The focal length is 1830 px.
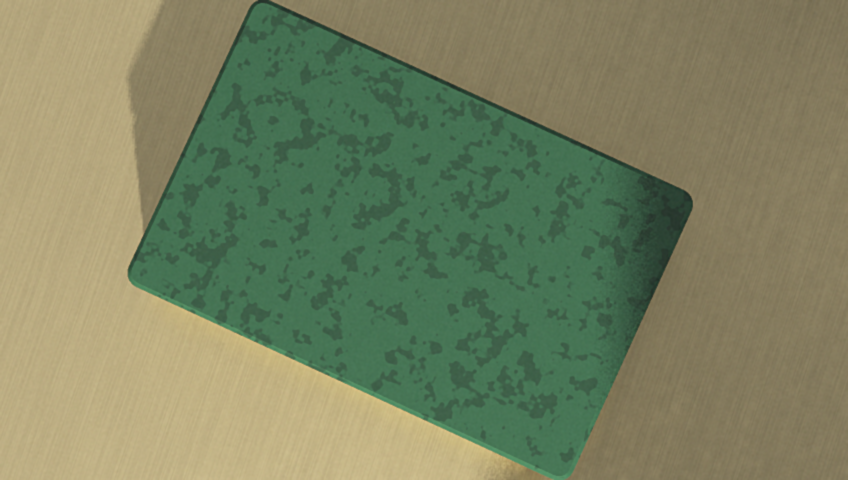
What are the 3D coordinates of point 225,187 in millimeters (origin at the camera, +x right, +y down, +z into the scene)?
(-42, -11, 382)

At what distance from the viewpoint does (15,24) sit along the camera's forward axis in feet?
1.357

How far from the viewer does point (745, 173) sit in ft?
1.352

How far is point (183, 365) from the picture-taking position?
41.0 cm

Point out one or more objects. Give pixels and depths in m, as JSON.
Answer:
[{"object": "sponge", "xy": [410, 239], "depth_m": 0.382}]

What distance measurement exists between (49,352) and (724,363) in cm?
15.2

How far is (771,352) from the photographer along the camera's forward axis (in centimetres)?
41.0

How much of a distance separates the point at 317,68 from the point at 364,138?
1.8cm

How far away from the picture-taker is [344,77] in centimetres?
38.3

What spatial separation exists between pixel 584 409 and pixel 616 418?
31 mm

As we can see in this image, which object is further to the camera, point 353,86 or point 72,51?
point 72,51

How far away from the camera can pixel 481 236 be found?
1.253 ft

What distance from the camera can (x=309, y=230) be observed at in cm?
38.2

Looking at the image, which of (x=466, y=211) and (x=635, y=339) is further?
(x=635, y=339)

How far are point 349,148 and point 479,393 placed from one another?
0.058 meters

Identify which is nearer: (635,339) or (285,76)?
(285,76)

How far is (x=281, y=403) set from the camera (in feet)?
1.345

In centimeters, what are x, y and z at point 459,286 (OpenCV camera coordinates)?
(0.7, 1.0, 38.1)
